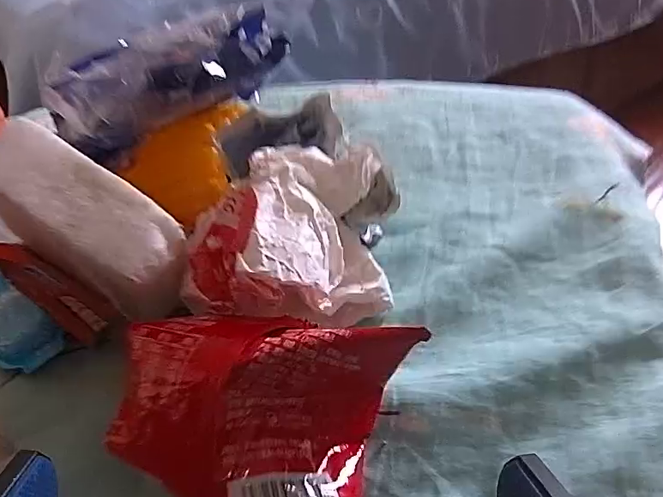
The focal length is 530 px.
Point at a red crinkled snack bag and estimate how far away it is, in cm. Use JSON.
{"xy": [255, 410], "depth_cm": 13.2}
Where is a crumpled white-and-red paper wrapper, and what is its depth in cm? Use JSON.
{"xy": [298, 247], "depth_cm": 14.2}
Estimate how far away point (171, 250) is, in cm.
15.3
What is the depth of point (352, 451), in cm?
14.8
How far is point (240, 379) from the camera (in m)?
0.128
